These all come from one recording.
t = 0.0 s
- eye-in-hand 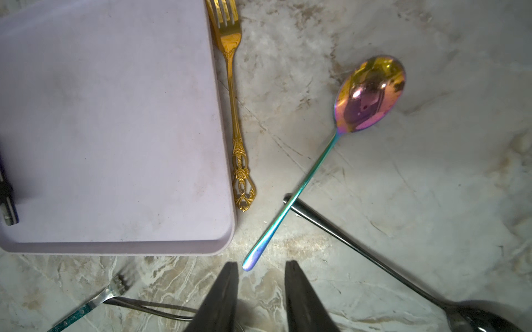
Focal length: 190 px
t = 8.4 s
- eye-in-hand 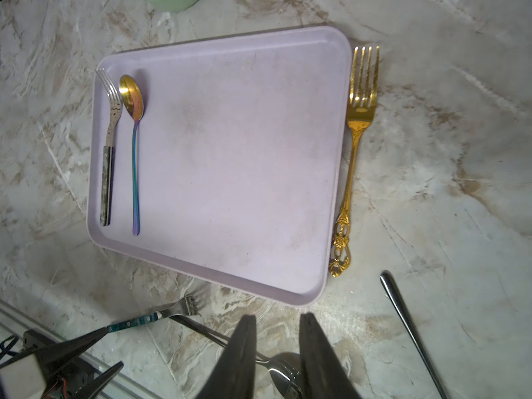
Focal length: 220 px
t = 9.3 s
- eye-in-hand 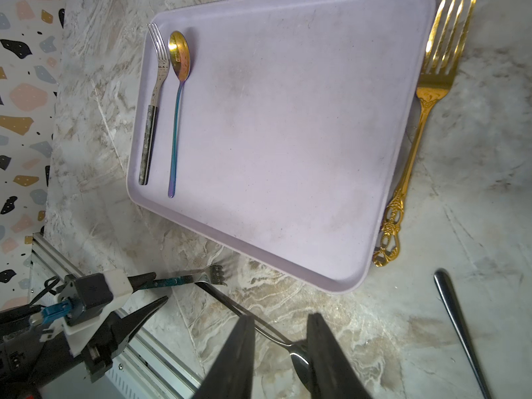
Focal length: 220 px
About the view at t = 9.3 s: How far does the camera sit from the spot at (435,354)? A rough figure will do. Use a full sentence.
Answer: Measured from the camera, the spot at (435,354) is 18 cm away.
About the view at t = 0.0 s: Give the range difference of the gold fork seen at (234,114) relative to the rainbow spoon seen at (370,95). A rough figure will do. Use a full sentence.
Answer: The gold fork seen at (234,114) sits deeper in the scene than the rainbow spoon seen at (370,95), by 4 cm.
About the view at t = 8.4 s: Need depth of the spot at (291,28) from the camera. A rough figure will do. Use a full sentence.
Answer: The photo places the spot at (291,28) at a depth of 24 cm.
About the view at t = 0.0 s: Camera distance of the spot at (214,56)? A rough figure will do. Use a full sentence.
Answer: Relative to the camera, the spot at (214,56) sits at a depth of 17 cm.
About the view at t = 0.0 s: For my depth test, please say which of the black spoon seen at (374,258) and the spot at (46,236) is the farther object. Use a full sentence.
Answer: Measured from the camera, the farther of the black spoon seen at (374,258) and the spot at (46,236) is the spot at (46,236).
